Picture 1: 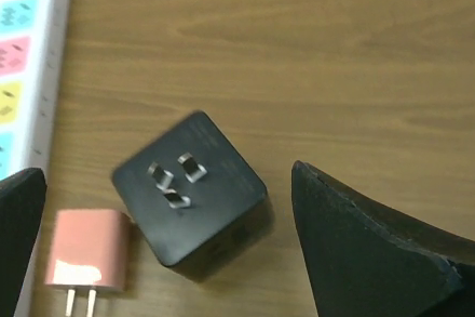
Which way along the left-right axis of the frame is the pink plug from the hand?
Left.
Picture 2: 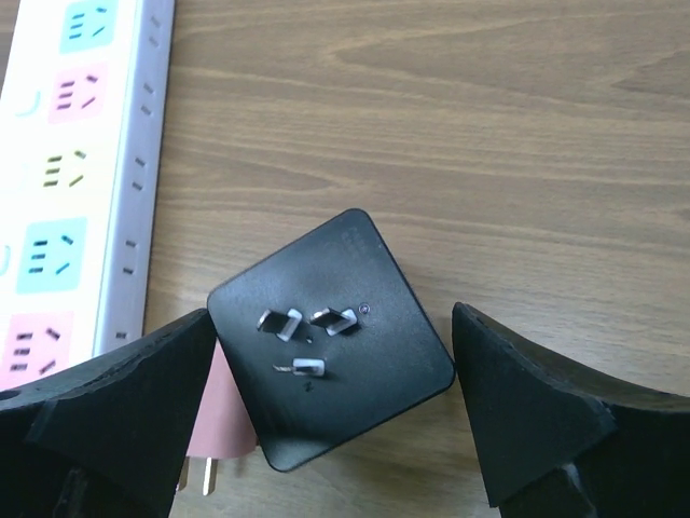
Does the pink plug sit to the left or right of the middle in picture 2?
Left.
